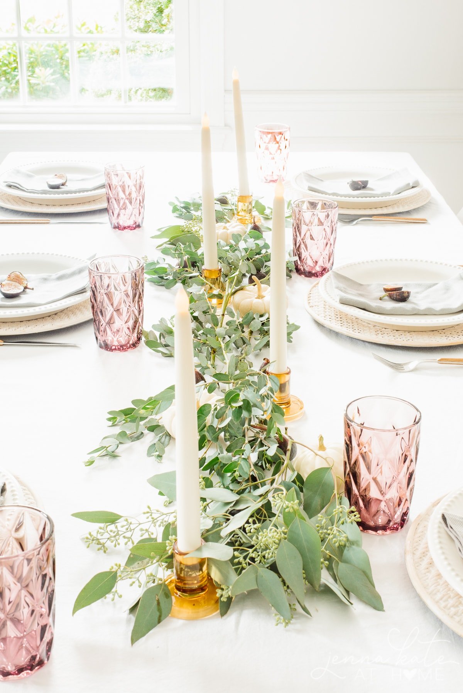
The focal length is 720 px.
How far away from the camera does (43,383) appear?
0.96 metres

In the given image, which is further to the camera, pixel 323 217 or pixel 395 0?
pixel 395 0

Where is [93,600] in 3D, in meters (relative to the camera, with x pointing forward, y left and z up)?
(0.54, 0.10, -0.19)

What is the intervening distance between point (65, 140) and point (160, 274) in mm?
2251

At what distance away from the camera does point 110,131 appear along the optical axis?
3.28m

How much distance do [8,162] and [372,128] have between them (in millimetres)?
1823

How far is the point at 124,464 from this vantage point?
0.77 m

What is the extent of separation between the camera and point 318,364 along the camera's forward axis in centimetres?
101

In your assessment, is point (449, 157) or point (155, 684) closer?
point (155, 684)

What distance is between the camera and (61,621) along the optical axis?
55 cm

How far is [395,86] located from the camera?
321cm

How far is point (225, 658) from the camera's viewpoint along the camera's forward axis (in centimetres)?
52

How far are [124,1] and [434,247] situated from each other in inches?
92.2

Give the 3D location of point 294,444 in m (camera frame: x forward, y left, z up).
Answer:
(0.76, -0.07, -0.10)

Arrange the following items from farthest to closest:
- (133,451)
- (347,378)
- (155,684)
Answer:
(347,378) → (133,451) → (155,684)

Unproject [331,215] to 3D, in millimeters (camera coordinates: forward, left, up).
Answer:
(1303, -182, 238)

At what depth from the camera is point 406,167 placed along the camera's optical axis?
2.05 meters

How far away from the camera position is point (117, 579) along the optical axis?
0.56 metres

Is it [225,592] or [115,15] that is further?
[115,15]

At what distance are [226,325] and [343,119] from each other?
8.22ft

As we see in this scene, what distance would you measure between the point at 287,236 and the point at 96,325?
667 millimetres

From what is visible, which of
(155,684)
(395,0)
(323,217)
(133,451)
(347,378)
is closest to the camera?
(155,684)

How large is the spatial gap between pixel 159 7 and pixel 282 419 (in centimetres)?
297
